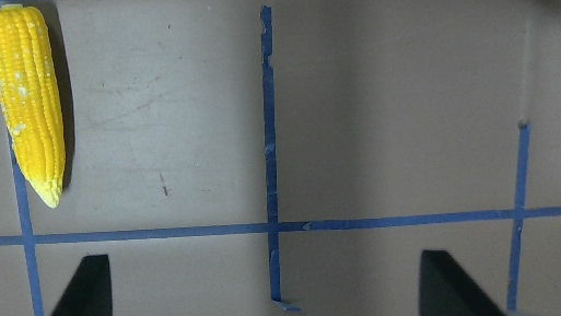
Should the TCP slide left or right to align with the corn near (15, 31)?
left
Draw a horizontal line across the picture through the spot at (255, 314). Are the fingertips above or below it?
above
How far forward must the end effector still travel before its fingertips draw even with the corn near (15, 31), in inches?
10.2
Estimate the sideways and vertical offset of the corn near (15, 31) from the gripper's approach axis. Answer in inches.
left by 7.1, up by 2.8
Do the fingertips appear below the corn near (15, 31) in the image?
yes
